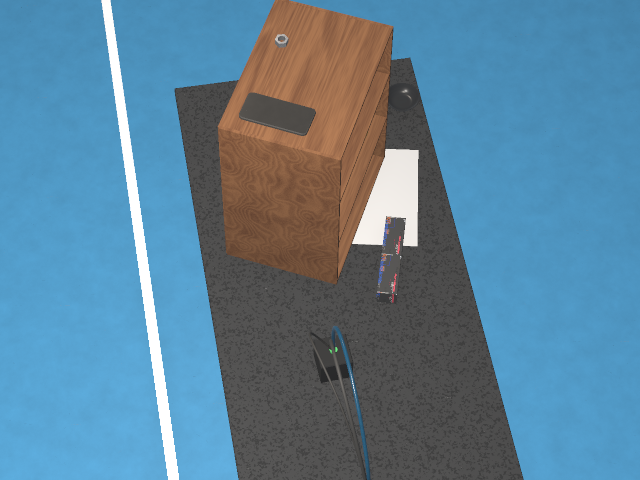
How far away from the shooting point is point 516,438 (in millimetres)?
4614

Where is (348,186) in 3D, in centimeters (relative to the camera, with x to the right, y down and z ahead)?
(6.4, -12.0, 380.5)

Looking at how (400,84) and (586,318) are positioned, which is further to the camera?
(586,318)

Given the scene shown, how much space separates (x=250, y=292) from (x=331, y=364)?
29.8 cm

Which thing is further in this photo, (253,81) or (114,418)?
(114,418)

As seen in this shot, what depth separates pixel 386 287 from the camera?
12.466 ft

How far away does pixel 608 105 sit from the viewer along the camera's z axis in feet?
17.283

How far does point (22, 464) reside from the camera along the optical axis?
455.7 centimetres

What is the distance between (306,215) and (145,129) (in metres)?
1.645

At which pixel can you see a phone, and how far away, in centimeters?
(277, 114), 351.4 centimeters

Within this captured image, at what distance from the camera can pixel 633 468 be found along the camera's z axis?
456.7 cm

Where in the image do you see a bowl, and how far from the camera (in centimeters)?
[403, 97], 415.4 centimeters

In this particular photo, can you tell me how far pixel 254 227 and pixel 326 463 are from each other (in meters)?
0.554

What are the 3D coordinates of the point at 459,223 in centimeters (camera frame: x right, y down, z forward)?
(41.4, -4.9, 501.2)

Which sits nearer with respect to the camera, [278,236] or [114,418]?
[278,236]

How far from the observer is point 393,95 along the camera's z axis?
415.5 centimetres

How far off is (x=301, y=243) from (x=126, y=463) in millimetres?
1111

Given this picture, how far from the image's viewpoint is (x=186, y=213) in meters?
5.024

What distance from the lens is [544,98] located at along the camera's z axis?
528.1cm
